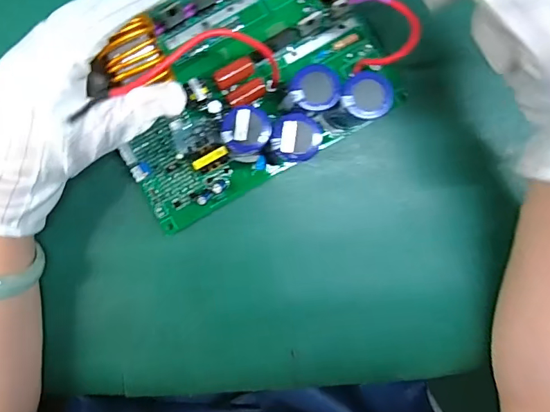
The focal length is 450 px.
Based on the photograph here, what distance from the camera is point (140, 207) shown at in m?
0.312

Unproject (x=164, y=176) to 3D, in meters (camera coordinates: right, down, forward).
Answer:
(-0.080, -0.021, 0.311)

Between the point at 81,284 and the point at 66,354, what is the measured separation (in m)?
0.050

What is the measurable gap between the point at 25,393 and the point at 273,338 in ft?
0.563

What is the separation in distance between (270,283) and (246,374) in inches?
2.58

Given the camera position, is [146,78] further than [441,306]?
No

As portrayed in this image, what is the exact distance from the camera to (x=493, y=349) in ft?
1.163

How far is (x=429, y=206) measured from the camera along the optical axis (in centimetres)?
35.0

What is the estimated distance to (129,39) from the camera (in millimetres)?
246

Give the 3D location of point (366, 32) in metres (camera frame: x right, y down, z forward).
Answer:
(0.062, -0.123, 0.322)

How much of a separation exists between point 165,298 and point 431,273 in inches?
7.54

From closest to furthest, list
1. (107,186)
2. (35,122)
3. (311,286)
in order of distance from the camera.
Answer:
(35,122), (107,186), (311,286)

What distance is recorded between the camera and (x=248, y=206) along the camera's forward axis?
324 mm

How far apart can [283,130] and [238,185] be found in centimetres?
6.5

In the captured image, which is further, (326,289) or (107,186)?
(326,289)

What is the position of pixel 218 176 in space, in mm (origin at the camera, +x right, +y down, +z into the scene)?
(-42, -22, 316)

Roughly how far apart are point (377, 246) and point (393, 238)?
13mm

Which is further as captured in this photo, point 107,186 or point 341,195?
point 341,195

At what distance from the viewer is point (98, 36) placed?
0.756ft

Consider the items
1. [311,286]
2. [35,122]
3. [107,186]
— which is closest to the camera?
[35,122]

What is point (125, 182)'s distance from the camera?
30.7 centimetres

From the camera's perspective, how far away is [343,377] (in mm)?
345

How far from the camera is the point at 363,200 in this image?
345 millimetres
